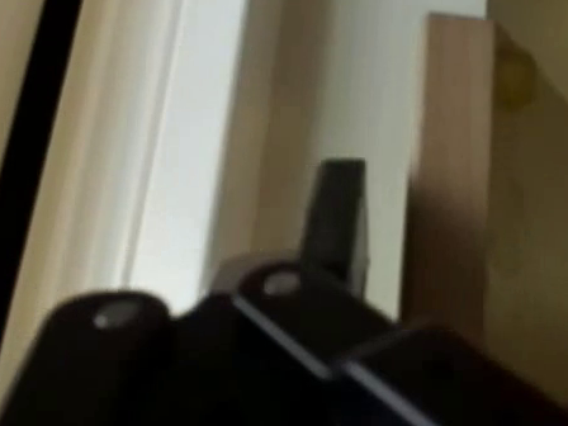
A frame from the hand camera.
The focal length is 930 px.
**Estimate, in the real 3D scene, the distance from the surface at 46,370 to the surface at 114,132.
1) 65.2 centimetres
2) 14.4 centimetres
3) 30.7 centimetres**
2

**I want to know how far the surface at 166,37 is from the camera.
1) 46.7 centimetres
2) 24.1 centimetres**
2

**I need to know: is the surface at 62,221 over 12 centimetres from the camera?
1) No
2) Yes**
2

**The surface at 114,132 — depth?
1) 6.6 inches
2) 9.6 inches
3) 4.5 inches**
2

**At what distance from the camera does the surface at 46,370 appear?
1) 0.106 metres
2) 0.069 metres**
1

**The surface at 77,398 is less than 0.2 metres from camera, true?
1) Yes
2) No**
1

